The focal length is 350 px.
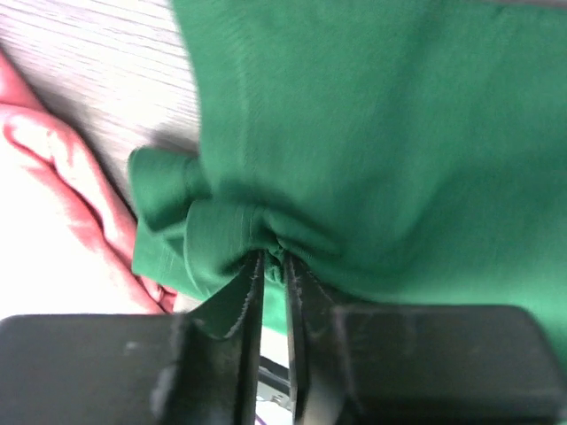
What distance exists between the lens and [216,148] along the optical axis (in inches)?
5.15

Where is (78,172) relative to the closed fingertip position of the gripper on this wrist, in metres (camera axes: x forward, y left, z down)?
(0.024, 0.100, -0.039)

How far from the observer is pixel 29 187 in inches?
6.67

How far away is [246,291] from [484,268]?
8.0 centimetres

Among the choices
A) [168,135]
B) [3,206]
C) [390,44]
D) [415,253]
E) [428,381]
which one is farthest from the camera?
[3,206]

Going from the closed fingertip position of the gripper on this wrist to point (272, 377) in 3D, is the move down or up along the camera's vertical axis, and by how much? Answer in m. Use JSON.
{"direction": "down", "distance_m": 0.149}

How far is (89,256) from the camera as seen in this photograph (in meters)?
0.204

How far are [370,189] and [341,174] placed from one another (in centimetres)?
1.1

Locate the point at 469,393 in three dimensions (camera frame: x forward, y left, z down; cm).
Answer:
(3.0, -1.6, 1.5)

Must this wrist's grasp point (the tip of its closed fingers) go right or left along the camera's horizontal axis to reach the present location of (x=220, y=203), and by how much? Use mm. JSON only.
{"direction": "left", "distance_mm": 23}

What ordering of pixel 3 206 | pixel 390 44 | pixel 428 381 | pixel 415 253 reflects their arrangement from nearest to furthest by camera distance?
pixel 428 381 < pixel 390 44 < pixel 415 253 < pixel 3 206

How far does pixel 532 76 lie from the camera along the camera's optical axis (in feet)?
0.262

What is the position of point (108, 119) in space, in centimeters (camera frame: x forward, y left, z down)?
(15.6, 8.0, -4.3)

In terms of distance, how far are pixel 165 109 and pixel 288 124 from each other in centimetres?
5.4

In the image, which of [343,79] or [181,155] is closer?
[343,79]

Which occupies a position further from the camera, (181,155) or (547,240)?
(181,155)

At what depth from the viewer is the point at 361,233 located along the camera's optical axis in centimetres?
13.0

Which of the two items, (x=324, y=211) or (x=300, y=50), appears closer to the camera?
(x=300, y=50)

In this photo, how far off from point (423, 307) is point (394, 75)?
75 millimetres

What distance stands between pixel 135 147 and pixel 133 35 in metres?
0.059

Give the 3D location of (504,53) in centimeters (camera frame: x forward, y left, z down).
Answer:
(8.0, -5.1, -3.7)

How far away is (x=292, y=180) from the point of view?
12.6 centimetres

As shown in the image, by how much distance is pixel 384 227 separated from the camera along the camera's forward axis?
12.5 centimetres

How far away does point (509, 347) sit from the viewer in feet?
0.106

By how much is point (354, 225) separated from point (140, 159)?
95 millimetres

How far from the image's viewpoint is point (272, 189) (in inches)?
5.17

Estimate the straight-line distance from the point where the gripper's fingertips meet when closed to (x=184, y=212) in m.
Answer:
0.048
